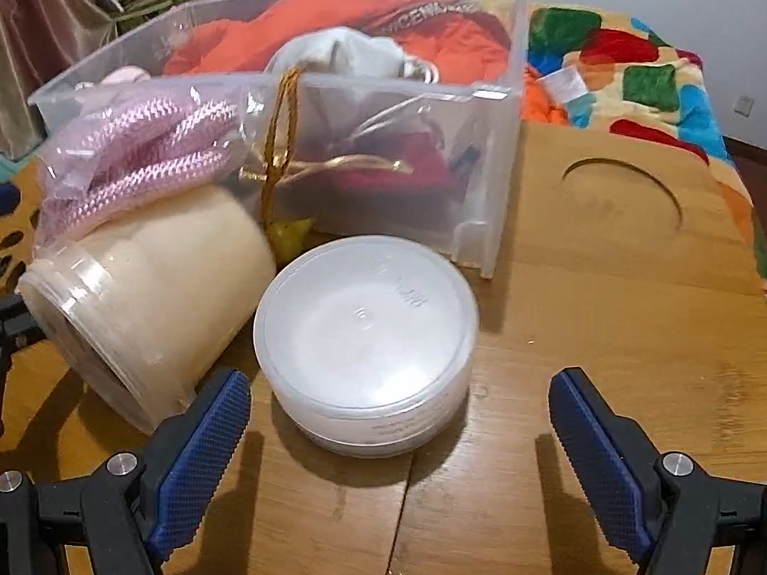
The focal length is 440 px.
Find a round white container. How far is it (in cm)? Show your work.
Location: (366, 336)
Edges: (253, 328), (472, 362)
Size in the image = sqrt((472 - 253)**2 + (362 - 328)**2) = 222 px
Physical size ~ 6.1 cm
Depth = focal length * physical size / size in the image = 440 * 6.1 / 222 = 12.1 cm
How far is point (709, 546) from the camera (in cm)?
4.5
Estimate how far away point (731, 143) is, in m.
1.53
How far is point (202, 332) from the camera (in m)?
0.12
